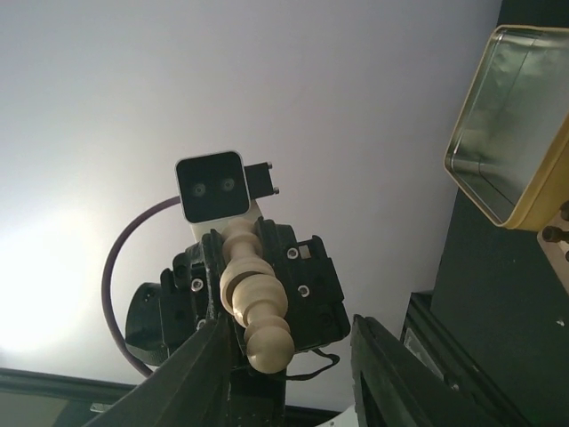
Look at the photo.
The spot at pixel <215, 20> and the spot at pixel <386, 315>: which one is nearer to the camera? the spot at pixel <215, 20>
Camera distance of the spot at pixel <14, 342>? 68.5 cm
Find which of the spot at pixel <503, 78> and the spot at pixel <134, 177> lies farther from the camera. the spot at pixel <134, 177>
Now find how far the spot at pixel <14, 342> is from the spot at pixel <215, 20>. 72.5 cm
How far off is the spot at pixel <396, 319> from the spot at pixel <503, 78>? 45.7 cm
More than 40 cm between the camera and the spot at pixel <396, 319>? yes
